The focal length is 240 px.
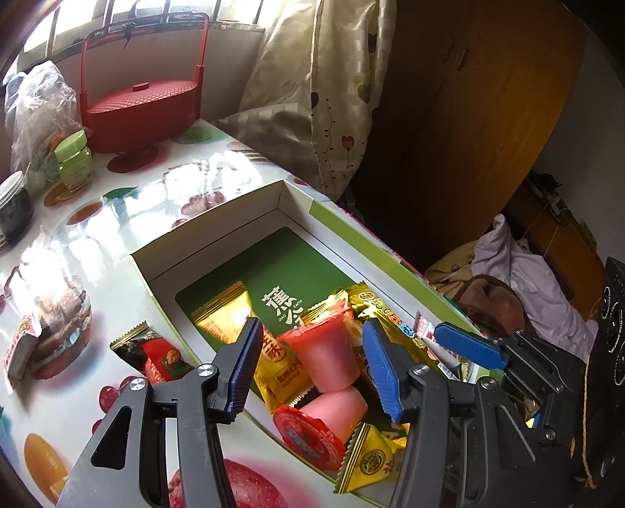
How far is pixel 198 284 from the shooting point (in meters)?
0.162

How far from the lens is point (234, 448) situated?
0.104 m

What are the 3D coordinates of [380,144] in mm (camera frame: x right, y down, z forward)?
(249, -422, 758)

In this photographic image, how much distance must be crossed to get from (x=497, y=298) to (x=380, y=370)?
2.498 feet

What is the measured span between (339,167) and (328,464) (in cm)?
60.4

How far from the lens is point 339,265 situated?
0.207 metres

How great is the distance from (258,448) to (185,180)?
263mm

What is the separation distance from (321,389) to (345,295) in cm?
6.6

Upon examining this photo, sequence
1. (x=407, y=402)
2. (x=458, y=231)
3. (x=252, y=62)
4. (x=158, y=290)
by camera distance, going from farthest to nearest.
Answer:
(x=458, y=231)
(x=252, y=62)
(x=158, y=290)
(x=407, y=402)

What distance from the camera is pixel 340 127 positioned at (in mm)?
536

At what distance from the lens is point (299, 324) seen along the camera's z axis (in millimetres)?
165

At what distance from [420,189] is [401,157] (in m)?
0.135

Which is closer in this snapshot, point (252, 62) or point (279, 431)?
point (279, 431)

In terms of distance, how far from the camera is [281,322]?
0.531 ft

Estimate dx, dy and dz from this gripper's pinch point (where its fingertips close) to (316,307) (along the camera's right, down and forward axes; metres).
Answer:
(0.005, -0.003, 0.036)

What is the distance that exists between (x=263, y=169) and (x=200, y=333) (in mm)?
213

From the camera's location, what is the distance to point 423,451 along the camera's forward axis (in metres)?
0.042

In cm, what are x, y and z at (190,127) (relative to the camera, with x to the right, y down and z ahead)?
(-20.8, -23.5, 33.2)

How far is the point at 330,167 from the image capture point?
0.567m

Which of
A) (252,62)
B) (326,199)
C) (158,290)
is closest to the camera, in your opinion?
(158,290)

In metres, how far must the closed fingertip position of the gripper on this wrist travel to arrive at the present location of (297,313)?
0.040

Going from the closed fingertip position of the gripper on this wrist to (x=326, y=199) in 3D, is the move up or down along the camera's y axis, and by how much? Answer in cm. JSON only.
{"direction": "up", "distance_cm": 10.7}

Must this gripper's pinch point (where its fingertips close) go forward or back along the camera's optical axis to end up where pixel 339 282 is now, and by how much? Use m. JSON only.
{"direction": "forward", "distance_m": 0.065}

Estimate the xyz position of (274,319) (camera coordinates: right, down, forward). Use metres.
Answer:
(-0.025, 0.039, 0.162)

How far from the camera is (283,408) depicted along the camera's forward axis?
0.100 metres

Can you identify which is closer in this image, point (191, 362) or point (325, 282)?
point (191, 362)

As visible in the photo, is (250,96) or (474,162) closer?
(250,96)
